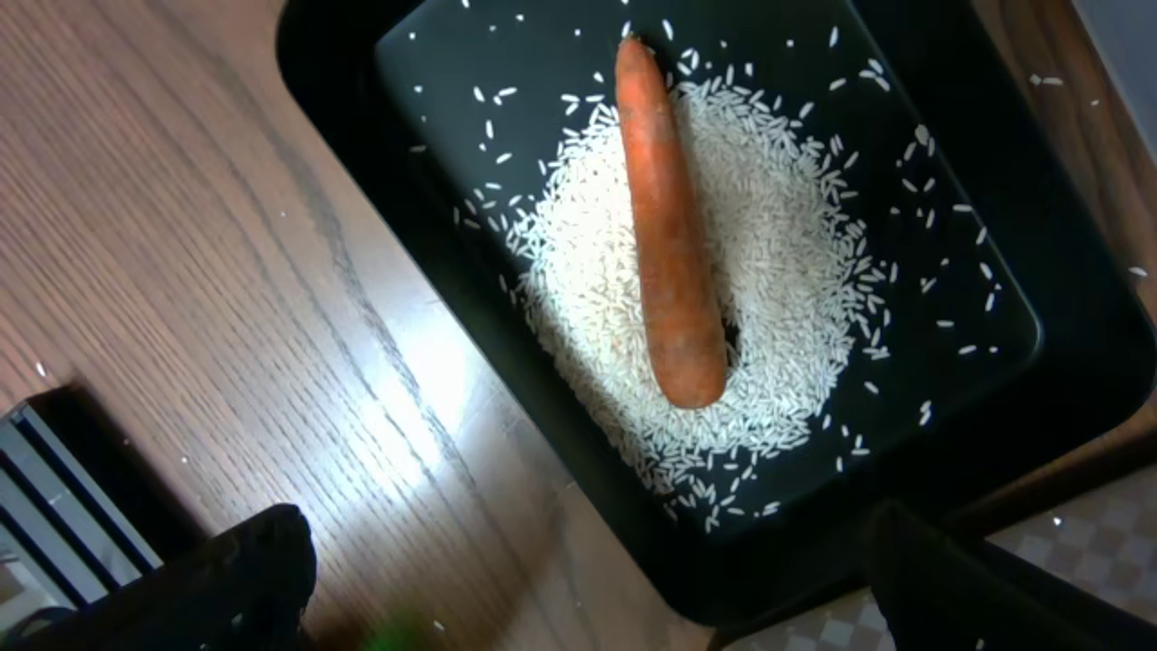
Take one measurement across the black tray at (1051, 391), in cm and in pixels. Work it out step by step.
Physical span ~ 18.7 cm
Opposite edges: (480, 345), (988, 43)
Apparent span = sqrt((988 - 480)**2 + (345 - 43)**2) = 591 px
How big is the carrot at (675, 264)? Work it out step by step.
Physical span ~ 12.7 cm
Opposite edges: (646, 49), (695, 408)
Apparent span = sqrt((695 - 646)**2 + (408 - 49)**2) = 362 px
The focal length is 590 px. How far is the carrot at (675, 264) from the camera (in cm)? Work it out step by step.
Depth = focal length * physical span / apparent span = 590 * 12.7 / 362 = 20.7 cm
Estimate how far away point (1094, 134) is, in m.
0.209
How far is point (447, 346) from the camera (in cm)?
24.9
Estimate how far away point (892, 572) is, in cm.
8.7
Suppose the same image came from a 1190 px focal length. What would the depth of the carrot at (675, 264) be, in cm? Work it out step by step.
Depth = focal length * physical span / apparent span = 1190 * 12.7 / 362 = 41.7 cm
